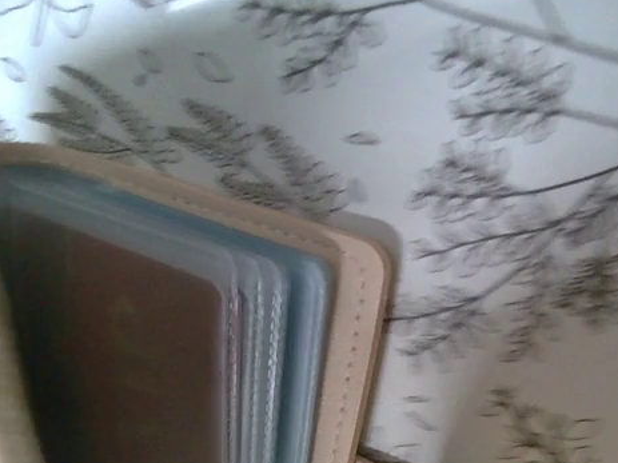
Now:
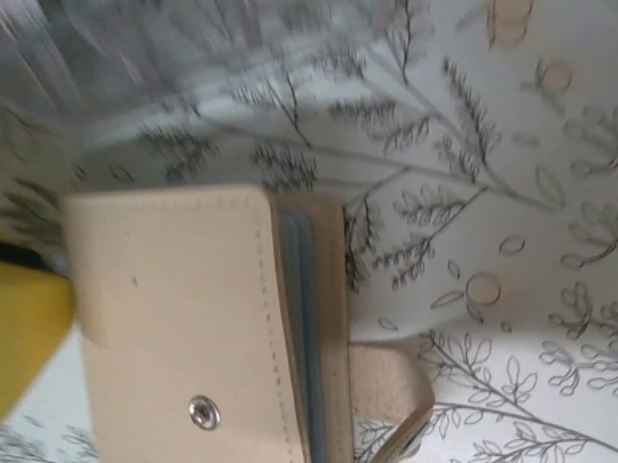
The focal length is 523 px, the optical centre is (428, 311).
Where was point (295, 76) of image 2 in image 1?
out of view
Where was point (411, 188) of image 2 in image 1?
out of view
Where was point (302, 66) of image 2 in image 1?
out of view
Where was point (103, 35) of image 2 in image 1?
out of view
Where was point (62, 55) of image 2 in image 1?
out of view
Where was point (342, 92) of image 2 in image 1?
out of view
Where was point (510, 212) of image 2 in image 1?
out of view
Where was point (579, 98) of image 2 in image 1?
out of view
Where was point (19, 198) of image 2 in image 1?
[66, 96]
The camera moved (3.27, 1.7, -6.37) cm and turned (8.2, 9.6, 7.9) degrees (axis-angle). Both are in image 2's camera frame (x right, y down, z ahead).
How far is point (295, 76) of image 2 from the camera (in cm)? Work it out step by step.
Same point in image 1: out of view, so can't triangulate
Estimated depth ~ 13.4 cm
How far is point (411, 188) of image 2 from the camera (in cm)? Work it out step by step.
Same point in image 1: out of view, so can't triangulate
Estimated depth ~ 13.6 cm
